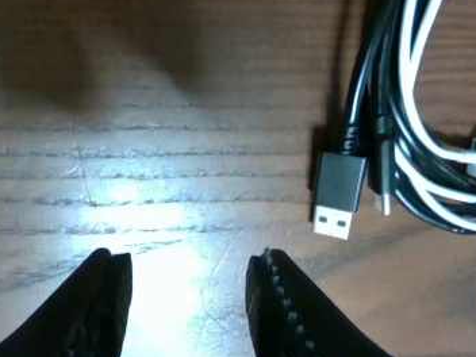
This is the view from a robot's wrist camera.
Prompt: The black USB plug at (x=341, y=172) closer than 0.1 m to the fingertips?
Response: Yes.

